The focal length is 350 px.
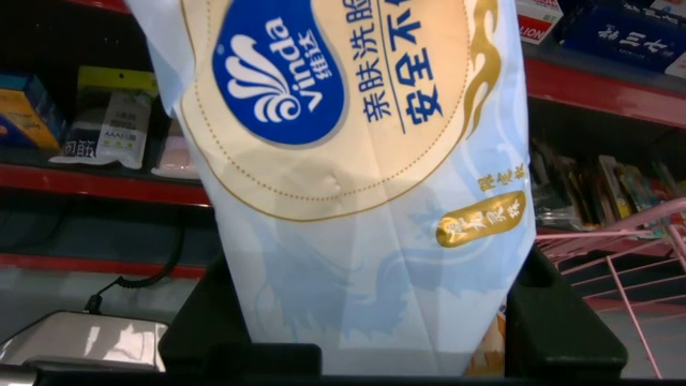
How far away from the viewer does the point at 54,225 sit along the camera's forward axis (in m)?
0.97

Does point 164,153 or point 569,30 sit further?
point 164,153

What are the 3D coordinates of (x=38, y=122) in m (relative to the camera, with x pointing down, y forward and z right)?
(-0.125, 0.587, -0.507)

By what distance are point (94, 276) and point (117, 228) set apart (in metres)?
0.14

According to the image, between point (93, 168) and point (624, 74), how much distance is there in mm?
836

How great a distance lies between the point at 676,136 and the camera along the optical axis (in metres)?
0.99

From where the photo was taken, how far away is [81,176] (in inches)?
24.91

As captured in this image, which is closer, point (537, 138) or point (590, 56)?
point (590, 56)

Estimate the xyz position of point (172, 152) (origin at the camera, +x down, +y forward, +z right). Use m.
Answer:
(-0.085, 0.683, -0.328)

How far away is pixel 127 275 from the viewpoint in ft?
3.26

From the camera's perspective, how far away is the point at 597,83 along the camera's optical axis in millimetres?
425

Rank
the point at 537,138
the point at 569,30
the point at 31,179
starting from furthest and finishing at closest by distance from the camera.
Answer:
the point at 537,138, the point at 31,179, the point at 569,30

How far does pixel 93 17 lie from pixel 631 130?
4.239ft

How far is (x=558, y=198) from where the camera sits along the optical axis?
79.5 cm

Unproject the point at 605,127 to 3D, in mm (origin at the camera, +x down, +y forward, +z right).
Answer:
(-184, 918, 699)

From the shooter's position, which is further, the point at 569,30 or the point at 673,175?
the point at 673,175

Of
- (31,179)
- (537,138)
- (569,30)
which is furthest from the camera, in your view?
(537,138)

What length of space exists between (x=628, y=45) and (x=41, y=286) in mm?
1351

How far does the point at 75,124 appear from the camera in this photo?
0.65 metres

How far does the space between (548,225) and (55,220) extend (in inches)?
50.21

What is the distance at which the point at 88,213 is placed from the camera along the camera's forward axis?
994mm

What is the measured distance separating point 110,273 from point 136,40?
2.157ft

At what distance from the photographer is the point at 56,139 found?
2.049 ft
